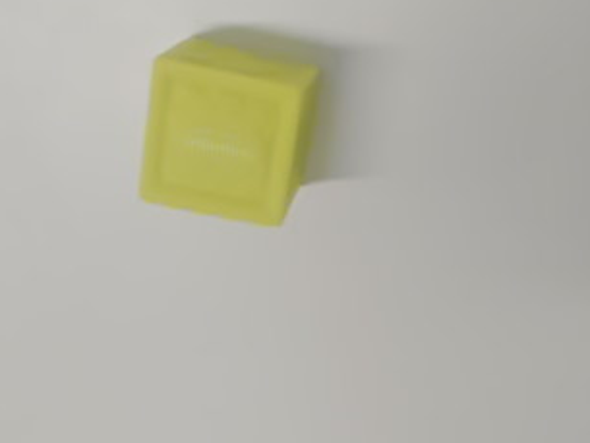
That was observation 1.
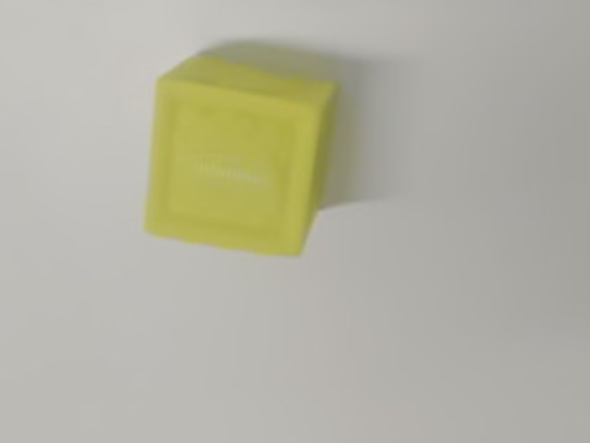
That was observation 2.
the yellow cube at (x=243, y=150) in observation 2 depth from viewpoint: 33.2 centimetres.
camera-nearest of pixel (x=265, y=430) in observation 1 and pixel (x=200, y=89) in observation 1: Pixel (x=200, y=89) in observation 1.
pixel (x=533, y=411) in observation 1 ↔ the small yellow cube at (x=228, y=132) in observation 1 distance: 19.4 centimetres.
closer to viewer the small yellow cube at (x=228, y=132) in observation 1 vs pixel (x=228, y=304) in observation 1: The small yellow cube at (x=228, y=132) in observation 1.
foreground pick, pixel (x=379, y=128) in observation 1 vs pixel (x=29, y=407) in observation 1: Pixel (x=379, y=128) in observation 1.
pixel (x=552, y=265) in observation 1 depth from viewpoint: 41.7 centimetres.
